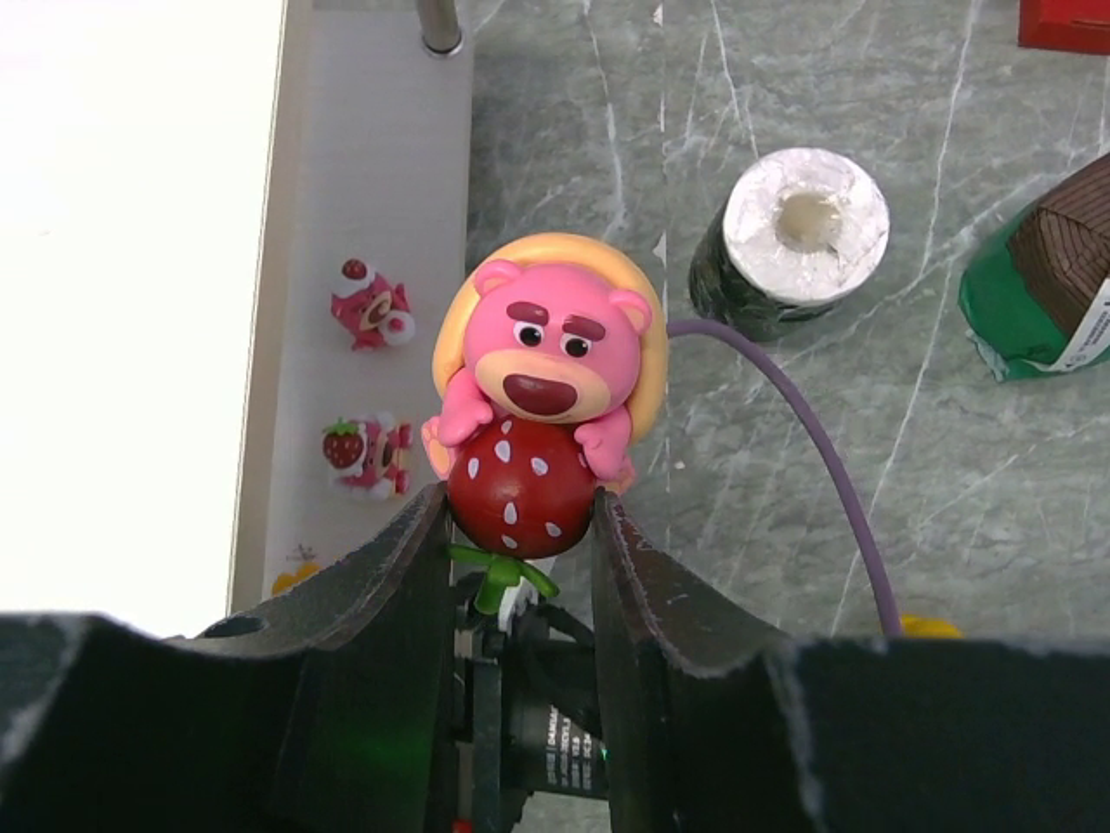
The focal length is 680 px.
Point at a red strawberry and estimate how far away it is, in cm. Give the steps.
Position in the image: (344, 446)
Endpoints: (333, 426), (353, 465)
Span in pixels = sqrt((353 - 333)**2 + (465 - 426)**2) = 44 px
Physical span ~ 2.7 cm
Distance from the camera = focal length * physical span / span in pixels = 680 * 2.7 / 44 = 41.7 cm
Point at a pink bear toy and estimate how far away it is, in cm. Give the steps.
Position in the image: (552, 337)
Endpoints: (463, 353), (636, 381)
Span in pixels = sqrt((636 - 463)**2 + (381 - 353)**2) = 175 px
Physical span ~ 3.9 cm
Distance from the camera = focal length * physical span / span in pixels = 680 * 3.9 / 175 = 15.2 cm
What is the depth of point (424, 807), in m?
0.10
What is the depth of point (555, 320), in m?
0.15
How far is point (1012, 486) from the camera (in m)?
0.49
